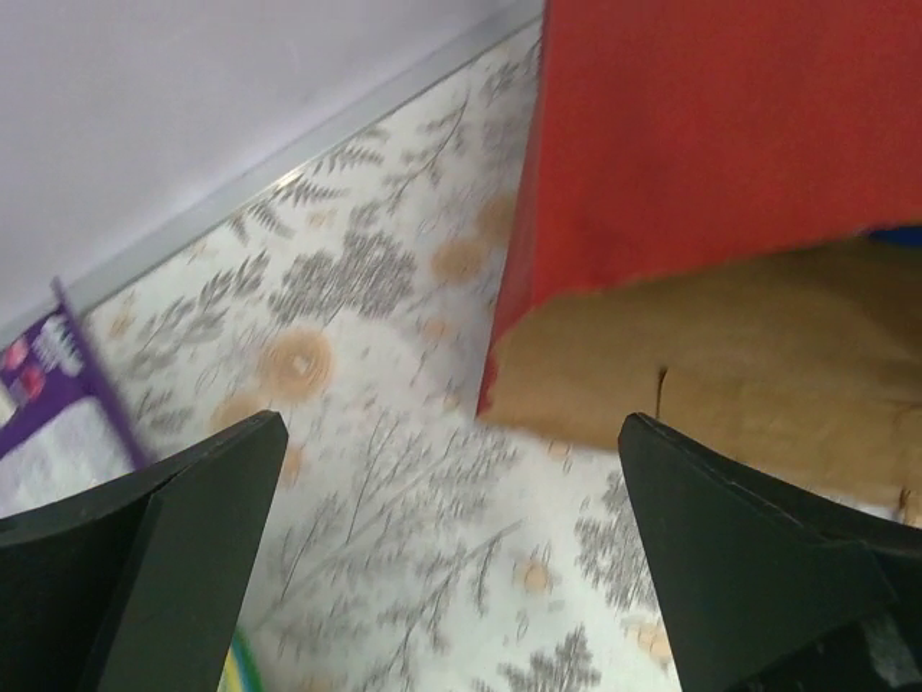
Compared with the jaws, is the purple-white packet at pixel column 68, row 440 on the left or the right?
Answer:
left
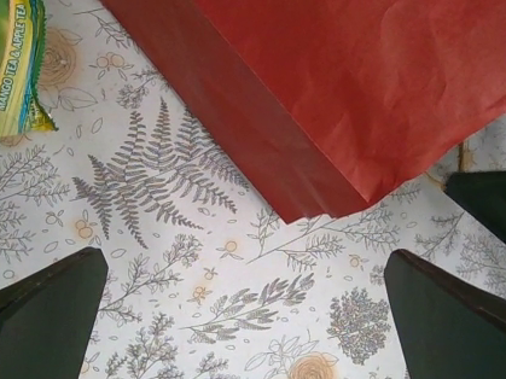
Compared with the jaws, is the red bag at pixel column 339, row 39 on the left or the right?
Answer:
right
